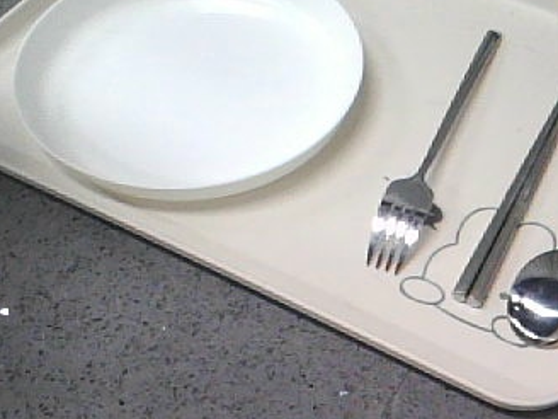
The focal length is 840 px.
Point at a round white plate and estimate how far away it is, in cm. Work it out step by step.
Location: (181, 77)
Opposite edges: (16, 78), (359, 78)
Size in pixels = 359 − 16 = 343 px
True size ≈ 18.1 cm
Depth = focal length × true size ÷ size in pixels = 840 × 18.1 ÷ 343 = 44.3 cm
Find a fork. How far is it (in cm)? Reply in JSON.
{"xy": [409, 208], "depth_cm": 41.3}
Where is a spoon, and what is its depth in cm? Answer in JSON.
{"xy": [552, 286], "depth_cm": 38.4}
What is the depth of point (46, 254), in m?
0.403
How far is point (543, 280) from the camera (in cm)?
38.6
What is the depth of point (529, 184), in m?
0.429
